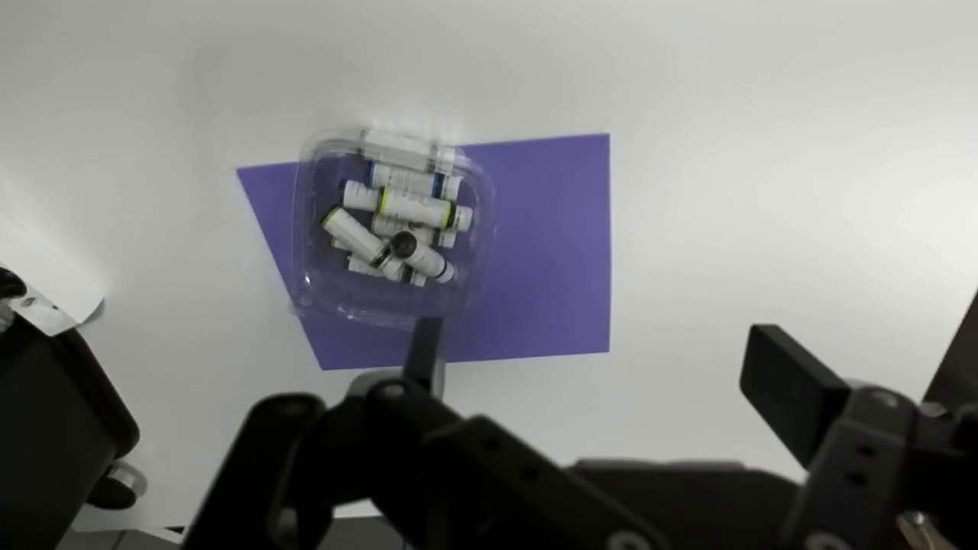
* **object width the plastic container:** 7.2 in.
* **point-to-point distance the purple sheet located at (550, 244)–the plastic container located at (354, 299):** 8.3 in.
